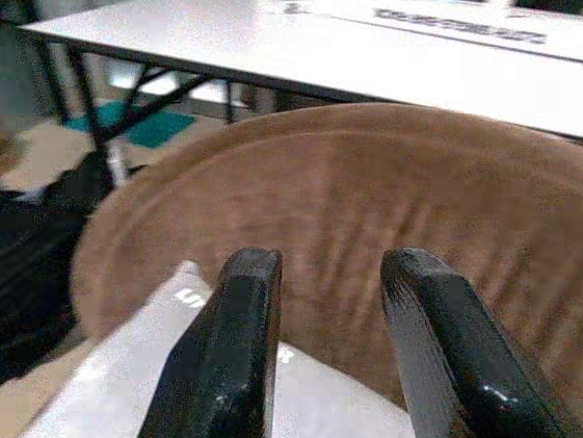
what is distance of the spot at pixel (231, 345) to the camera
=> roughly 2.4 inches
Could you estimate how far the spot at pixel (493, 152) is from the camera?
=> roughly 18.4 inches
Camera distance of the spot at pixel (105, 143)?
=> roughly 37.2 inches
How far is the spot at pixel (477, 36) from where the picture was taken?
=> roughly 32.0 inches
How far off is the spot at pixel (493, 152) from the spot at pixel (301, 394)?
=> roughly 13.1 inches
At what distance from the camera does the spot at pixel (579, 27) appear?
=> roughly 29.6 inches
